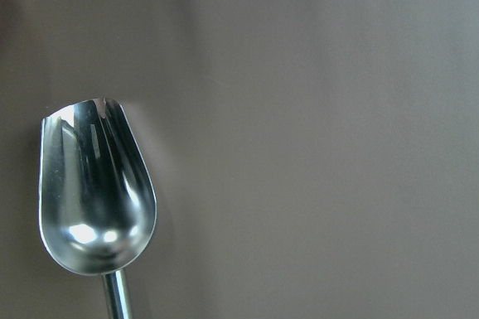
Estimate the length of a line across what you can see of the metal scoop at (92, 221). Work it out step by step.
Physical size: about 9.6 cm
Edges: (38, 221), (156, 221)
Size in pixels = 156 - 38 = 118 px
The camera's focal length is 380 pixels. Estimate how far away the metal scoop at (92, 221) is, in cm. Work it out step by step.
Distance = focal length * physical size / size in pixels = 380 * 9.6 / 118 = 30.9 cm
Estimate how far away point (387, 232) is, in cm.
35.7
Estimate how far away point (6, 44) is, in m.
0.34
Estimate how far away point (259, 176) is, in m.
0.35
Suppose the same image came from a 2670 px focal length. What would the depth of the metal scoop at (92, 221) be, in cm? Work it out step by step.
Distance = focal length * physical size / size in pixels = 2670 * 9.6 / 118 = 217.2 cm
